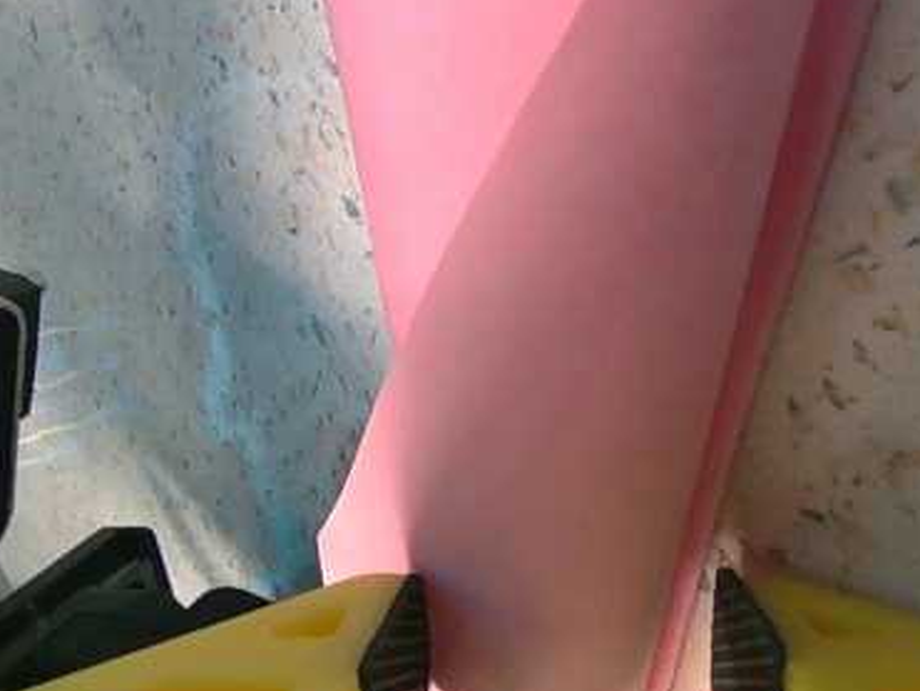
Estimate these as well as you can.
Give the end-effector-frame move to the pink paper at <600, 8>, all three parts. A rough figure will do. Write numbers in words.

Right zero centimetres / up six centimetres / forward one centimetre

